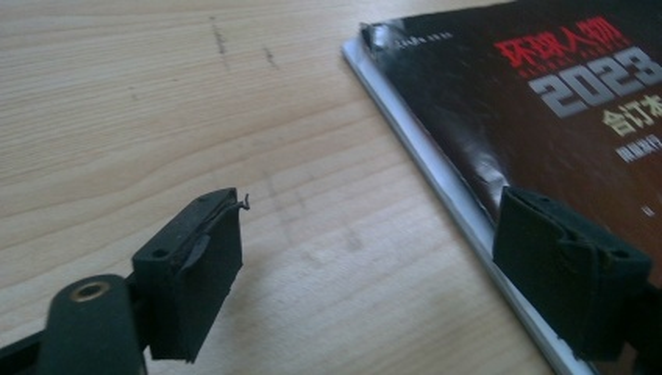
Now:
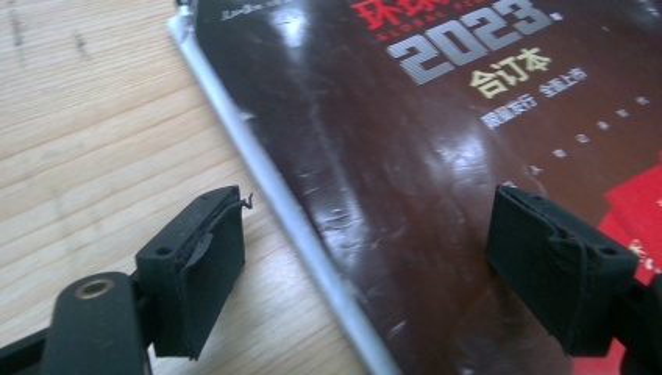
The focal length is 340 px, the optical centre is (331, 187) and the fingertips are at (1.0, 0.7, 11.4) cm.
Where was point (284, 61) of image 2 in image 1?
[450, 86]
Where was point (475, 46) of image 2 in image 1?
[603, 89]
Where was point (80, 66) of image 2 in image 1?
[272, 74]
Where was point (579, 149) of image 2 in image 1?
out of view
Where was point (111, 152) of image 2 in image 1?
[305, 146]
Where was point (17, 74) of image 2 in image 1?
[224, 75]
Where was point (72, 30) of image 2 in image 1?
[261, 44]
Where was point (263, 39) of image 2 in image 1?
[430, 67]
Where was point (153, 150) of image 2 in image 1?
[339, 148]
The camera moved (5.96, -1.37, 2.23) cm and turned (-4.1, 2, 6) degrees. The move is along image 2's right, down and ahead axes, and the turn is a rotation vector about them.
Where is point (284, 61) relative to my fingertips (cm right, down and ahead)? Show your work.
In image 1: (450, 86)
Lens distortion: small
Corrected for the turn = (450, 86) rotated by (4.1, -2, -6) degrees = (427, 49)
Parallax in x = 427 - 284 = 143 px
Pixels from centre = 427 - 331 = 96 px
Depth = (focal length * move right - pixels from centre * move ahead) / parallax = (340 * 5.96 - 96 * 2.23) / 143 = (2026.4 - 214.08) / 143 = 1812.32 / 143 = 12.7 cm
Right of the camera = (x - centre x) * depth / focal length = (284 - 331) * 12.7 / 340 = -1.8 cm
Down from the camera = (y - centre y) * depth / focal length = (61 - 187) * 12.7 / 340 = -4.7 cm
Offset = (right, down, depth) - fingertips = (-1.8, -4.7, 12.7) - (1.0, 0.7, 11.4) = (-2.8, -5.4, 1.3) cm
If I closed now, would that point be between the fingertips? no
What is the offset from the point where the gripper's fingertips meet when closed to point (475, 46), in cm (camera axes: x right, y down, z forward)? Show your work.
In image 1: (603, 89)
Lens distortion: small
Corrected for the turn = (603, 89) rotated by (4.1, -2, -6) degrees = (578, 37)
Parallax in x = 578 - 475 = 103 px
Pixels from centre = 578 - 331 = 247 px
Depth = (focal length * move right - pixels from centre * move ahead) / parallax = (340 * 5.96 - 247 * 2.23) / 103 = (2026.4 - 550.81) / 103 = 1475.59 / 103 = 14.3 cm
Right of the camera: about 6.2 cm
Down from the camera: about -6.1 cm
Offset = (right, down, depth) - fingertips = (6.2, -6.1, 14.3) - (1.0, 0.7, 11.4) = (5.2, -6.8, 2.9) cm
If I closed now, would that point be between the fingertips? no
